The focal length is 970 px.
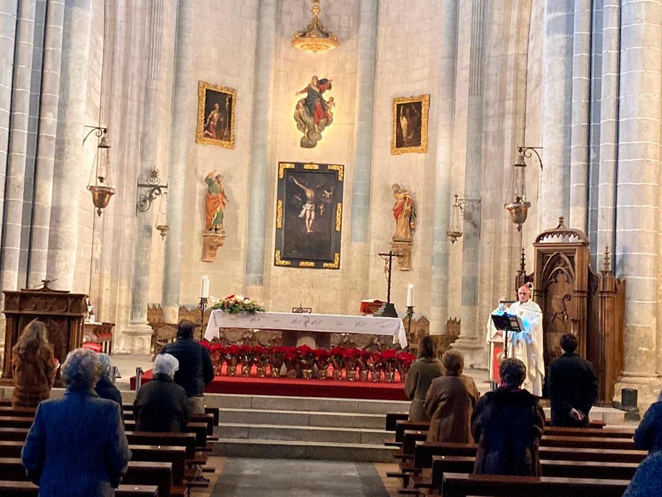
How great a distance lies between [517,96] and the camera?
20.8 metres

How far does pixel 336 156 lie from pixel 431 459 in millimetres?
18341

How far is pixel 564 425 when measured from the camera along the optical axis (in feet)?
30.0

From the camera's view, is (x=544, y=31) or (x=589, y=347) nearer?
(x=589, y=347)

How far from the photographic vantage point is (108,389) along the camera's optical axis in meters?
6.52

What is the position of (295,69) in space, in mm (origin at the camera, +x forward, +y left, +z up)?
(25520, 931, 4705)

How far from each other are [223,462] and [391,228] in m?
14.7

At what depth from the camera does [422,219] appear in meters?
23.8

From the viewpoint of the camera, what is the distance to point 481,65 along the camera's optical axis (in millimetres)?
21538

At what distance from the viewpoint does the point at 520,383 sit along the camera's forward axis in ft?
20.6

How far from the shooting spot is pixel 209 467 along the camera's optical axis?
32.2ft

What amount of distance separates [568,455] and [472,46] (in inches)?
618

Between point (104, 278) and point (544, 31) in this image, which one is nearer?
point (544, 31)

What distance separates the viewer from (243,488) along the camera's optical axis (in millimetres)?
8892

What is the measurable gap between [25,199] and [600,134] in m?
8.26

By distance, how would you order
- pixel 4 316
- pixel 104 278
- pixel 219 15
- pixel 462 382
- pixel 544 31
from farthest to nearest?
pixel 219 15, pixel 104 278, pixel 544 31, pixel 4 316, pixel 462 382

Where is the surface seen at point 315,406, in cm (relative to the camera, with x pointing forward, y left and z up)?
(1218, 20, -198)

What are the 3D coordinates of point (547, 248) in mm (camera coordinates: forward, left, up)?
(13761, -3051, 5)

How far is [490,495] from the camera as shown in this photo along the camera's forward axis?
5.71 meters

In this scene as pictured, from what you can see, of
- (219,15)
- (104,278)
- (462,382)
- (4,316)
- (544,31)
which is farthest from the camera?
(219,15)

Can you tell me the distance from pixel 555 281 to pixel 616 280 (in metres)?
0.93

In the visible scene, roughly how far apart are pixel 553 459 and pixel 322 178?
60.5ft

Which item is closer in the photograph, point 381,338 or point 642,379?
point 642,379
